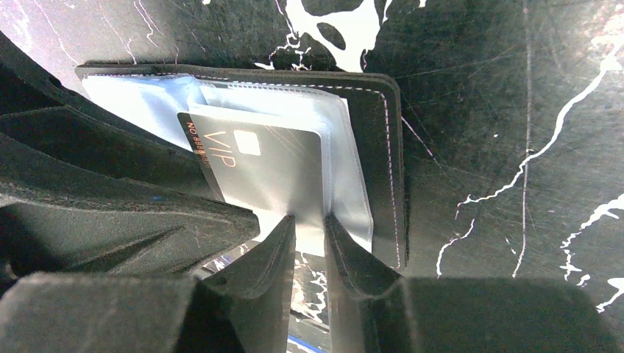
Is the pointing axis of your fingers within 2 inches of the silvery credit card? yep
